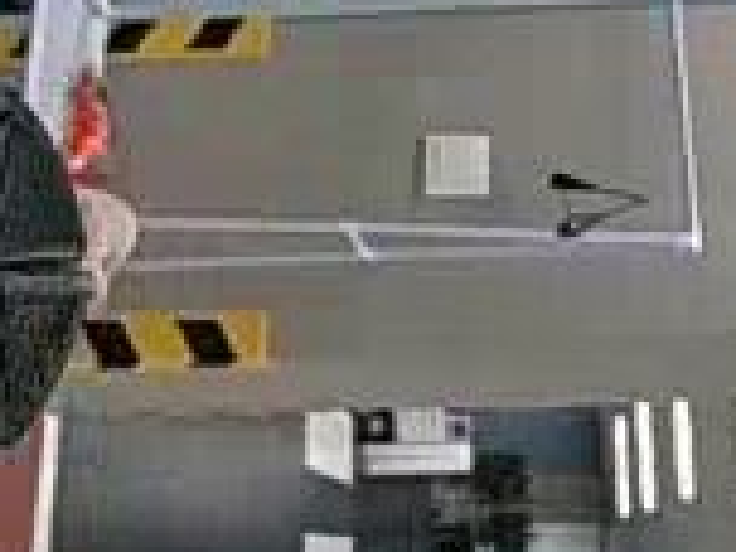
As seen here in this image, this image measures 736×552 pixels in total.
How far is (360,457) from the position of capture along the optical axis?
8.842 meters

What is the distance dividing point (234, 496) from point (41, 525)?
2.062 m

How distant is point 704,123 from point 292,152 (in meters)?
0.796

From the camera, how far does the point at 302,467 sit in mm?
6415

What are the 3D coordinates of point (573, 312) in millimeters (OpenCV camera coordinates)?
(379, 66, 1905)

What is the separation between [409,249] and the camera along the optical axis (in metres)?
1.956

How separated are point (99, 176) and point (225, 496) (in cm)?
302.7

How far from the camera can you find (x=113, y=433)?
3491 millimetres

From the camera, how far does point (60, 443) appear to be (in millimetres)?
3105

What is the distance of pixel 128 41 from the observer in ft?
7.168

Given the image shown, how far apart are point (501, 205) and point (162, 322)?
67.9 centimetres

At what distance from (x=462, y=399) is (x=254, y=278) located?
715mm

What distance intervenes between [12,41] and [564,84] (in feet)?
3.718

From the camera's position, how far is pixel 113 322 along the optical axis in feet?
6.656

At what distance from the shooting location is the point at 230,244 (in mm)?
1990

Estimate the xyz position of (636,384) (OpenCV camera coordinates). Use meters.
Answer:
(0.616, 0.249, 2.369)

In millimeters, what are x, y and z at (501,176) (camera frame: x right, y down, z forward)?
(257, -191, 1999)

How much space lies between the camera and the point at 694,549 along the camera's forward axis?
25.479 ft
